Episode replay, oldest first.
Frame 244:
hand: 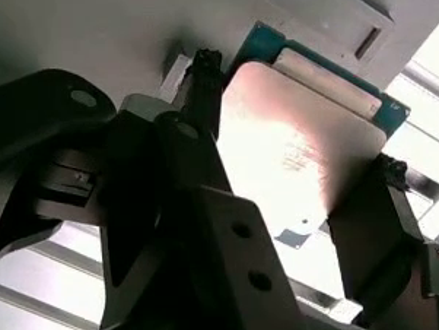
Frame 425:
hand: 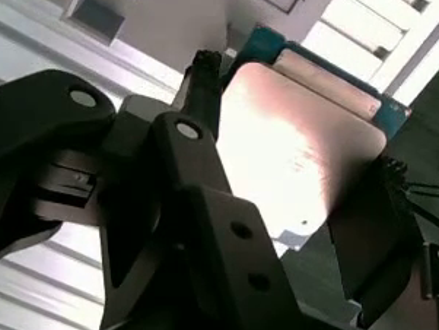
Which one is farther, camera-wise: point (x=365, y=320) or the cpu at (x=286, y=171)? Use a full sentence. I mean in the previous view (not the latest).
Checking point (x=365, y=320) against the cpu at (x=286, y=171), the farther from the camera turns out to be the cpu at (x=286, y=171).
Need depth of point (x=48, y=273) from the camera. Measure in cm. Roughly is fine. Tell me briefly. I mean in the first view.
The distance between the lens and point (x=48, y=273) is 29 centimeters.
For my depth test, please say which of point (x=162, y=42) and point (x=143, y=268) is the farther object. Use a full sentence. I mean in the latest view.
Comparing point (x=143, y=268) and point (x=162, y=42), the more distant object is point (x=162, y=42).
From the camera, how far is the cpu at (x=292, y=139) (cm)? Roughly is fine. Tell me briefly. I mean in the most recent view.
The depth of the cpu at (x=292, y=139) is 14 centimeters.
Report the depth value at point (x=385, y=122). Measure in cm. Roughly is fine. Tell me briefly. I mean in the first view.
The range from the camera to point (x=385, y=122) is 14 centimeters.
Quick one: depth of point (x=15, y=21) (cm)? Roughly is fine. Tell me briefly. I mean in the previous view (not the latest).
The depth of point (x=15, y=21) is 21 centimeters.
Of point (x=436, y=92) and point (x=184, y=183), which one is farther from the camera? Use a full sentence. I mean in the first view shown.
Of the pair point (x=184, y=183) and point (x=436, y=92), the one farther out is point (x=436, y=92).
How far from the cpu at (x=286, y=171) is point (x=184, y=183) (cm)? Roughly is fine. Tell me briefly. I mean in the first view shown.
Straight-line distance, point (x=184, y=183) to the cpu at (x=286, y=171): 6 centimeters.
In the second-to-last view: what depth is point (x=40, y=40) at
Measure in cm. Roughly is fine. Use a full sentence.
The estimated depth of point (x=40, y=40) from the camera is 21 centimeters.
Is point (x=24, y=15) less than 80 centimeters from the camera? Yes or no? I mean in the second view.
yes
